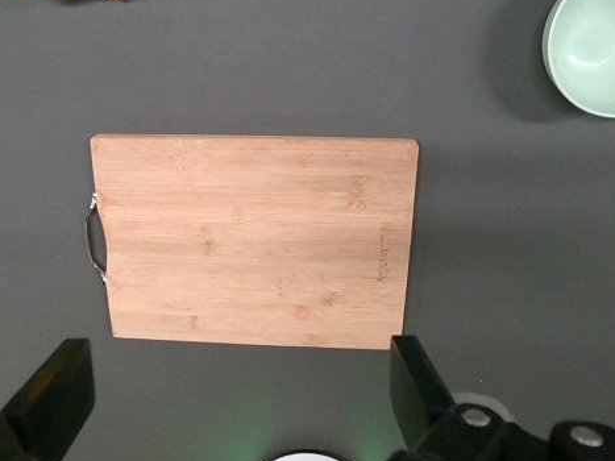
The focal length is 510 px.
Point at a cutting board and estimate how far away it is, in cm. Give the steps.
Location: (246, 240)
Endpoints: (106, 237), (410, 244)
Apparent size = sqrt((410 - 106)^2 + (244 - 237)^2) = 304 px
Physical size ≈ 32.4 cm
Depth = focal length * physical size / apparent size = 510 * 32.4 / 304 = 54.4 cm
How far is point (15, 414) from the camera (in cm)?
11.5
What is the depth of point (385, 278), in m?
0.543
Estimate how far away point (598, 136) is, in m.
0.493
